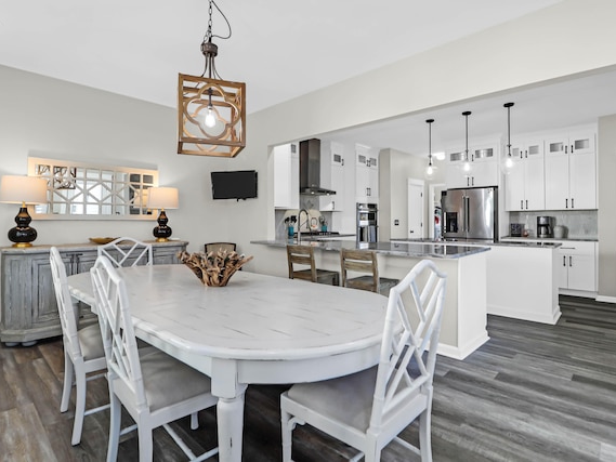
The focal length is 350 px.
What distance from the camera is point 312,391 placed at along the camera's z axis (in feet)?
4.35

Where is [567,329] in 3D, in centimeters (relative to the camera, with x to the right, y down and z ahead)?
(267, 101, 355)

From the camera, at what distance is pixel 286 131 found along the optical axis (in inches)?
166

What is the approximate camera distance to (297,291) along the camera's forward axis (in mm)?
2047

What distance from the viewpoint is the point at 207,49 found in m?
2.02

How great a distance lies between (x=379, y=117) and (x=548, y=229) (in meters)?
4.27

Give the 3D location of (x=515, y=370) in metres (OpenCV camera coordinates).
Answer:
(1.56, 1.05, 2.61)

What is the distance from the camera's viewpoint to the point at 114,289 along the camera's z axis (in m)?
1.38

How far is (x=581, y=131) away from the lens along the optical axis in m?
5.20

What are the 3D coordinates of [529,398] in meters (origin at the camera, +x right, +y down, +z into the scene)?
(1.41, 1.06, 2.20)

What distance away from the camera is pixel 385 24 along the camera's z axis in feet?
8.60

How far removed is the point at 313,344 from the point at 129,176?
388 cm

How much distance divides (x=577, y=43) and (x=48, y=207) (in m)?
4.79

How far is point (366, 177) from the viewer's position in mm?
6624

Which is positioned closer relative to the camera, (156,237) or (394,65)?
(394,65)

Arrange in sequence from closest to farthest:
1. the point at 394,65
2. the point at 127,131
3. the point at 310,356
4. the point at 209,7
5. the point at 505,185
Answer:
the point at 310,356 < the point at 209,7 < the point at 394,65 < the point at 127,131 < the point at 505,185

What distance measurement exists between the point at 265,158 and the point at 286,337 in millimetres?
3539

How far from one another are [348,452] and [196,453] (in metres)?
0.73

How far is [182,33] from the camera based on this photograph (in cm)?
278

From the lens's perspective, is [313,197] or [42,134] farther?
[313,197]

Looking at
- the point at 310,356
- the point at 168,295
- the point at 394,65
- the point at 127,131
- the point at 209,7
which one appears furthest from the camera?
the point at 127,131

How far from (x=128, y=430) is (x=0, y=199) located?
284 centimetres

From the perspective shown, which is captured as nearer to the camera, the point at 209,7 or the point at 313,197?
the point at 209,7
